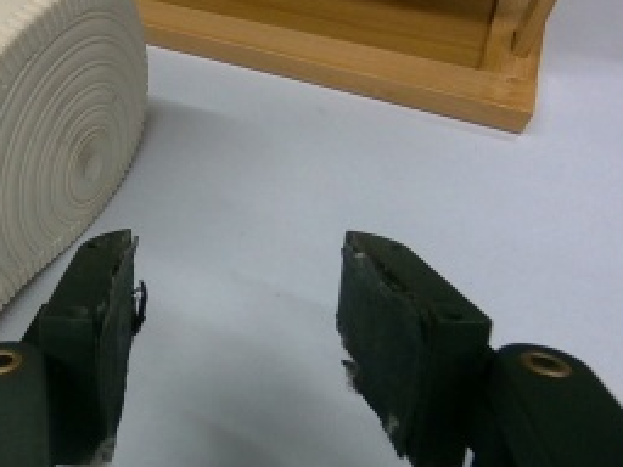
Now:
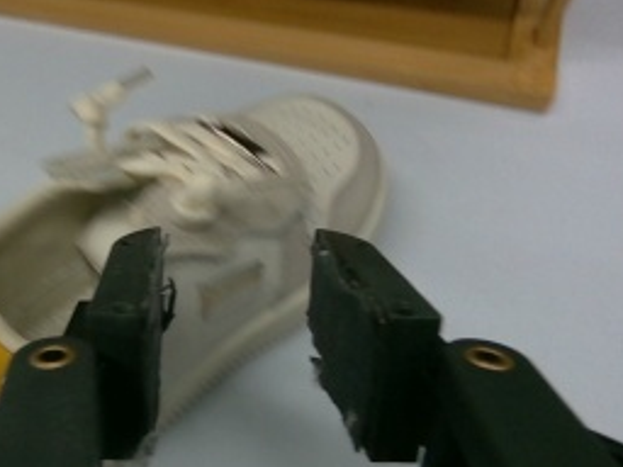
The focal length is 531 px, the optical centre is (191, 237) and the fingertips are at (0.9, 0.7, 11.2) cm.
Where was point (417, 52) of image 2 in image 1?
[380, 54]
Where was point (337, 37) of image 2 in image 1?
[290, 32]
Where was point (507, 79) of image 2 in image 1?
[480, 89]
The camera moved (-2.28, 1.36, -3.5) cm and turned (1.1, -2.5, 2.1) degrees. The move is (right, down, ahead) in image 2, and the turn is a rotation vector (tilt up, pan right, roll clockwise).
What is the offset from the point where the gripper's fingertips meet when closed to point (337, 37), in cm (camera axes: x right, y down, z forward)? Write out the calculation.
In image 1: (290, 32)
Lens distortion: small
Without the rotation = (290, 32) rotated by (-1.1, 2.5, -2.1) degrees = (306, 38)
Parallax in x = 306 - 337 = -31 px
Pixels from centre = 306 - 191 = 115 px
Depth = (focal length · move right - pixels from centre · move ahead) / parallax = (531 · (-2.28) - 115 · (-3.5)) / (-31) = (-1210.68 - (-402.5)) / (-31) = -808.18 / (-31) = 26.1 cm
Right of the camera = (x - centre x) · depth / focal length = (337 - 191) · 26.1 / 531 = 7.2 cm
Down from the camera = (y - centre y) · depth / focal length = (37 - 237) · 26.1 / 531 = -9.8 cm
Offset = (right, down, depth) - fingertips = (7.2, -9.8, 26.1) - (0.9, 0.7, 11.2) = (6.3, -10.5, 14.9) cm
Between the fingers? no
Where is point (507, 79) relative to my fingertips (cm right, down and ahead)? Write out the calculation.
In image 1: (480, 89)
Lens distortion: small
Without the rotation = (480, 89) rotated by (-1.1, 2.5, -2.1) degrees = (503, 85)
Parallax in y = 85 - 79 = 6 px, too small to triangulate
Depth ≈ 22.4 cm
Right of the camera ≈ 13.5 cm
Down from the camera ≈ -6.8 cm
Offset = (right, down, depth) - fingertips = (13.5, -6.8, 22.4) - (0.9, 0.7, 11.2) = (12.6, -7.5, 11.2) cm
Between the fingers? no
